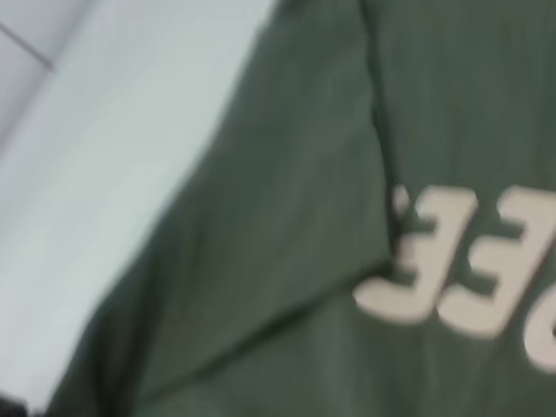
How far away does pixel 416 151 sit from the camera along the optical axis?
1.419ft

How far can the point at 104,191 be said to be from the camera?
0.653m

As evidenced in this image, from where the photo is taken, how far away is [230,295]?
475mm

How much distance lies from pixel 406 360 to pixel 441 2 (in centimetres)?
18.8

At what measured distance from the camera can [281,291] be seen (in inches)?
17.63

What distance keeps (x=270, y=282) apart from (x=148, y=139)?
8.59 inches

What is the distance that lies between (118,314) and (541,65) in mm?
252

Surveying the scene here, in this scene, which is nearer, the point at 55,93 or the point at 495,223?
the point at 495,223

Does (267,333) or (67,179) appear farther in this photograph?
(67,179)

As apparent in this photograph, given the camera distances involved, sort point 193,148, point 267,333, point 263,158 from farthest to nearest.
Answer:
point 193,148, point 263,158, point 267,333

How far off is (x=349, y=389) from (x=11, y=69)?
0.577m

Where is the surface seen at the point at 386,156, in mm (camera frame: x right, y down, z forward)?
(46, -22, 446)

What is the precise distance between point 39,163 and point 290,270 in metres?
0.366

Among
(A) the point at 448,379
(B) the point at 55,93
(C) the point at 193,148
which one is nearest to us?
(A) the point at 448,379

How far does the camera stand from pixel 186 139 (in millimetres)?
607

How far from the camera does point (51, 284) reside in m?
0.635

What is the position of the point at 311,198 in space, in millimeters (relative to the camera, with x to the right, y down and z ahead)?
(15, -4, 470)

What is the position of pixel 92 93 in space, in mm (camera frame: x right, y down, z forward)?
(-134, -83, 768)

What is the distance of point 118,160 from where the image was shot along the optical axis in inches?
26.11

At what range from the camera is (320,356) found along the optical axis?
0.405 m

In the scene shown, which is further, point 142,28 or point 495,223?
point 142,28

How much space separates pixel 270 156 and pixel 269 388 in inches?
5.43

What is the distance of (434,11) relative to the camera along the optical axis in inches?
19.03
